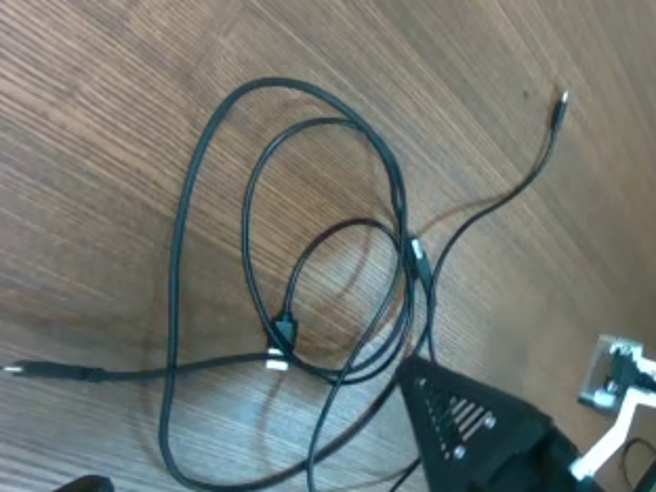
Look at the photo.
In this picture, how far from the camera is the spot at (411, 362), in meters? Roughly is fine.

0.36 m

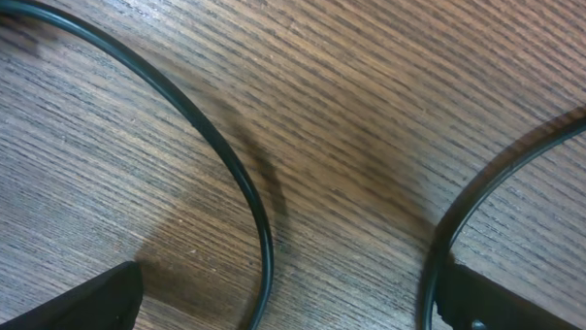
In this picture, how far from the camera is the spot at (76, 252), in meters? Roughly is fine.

0.10 m

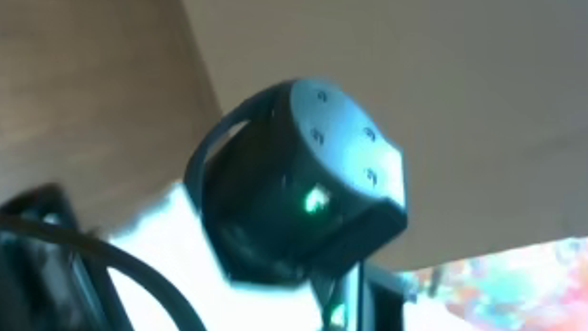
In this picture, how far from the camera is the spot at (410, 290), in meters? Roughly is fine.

0.32 m

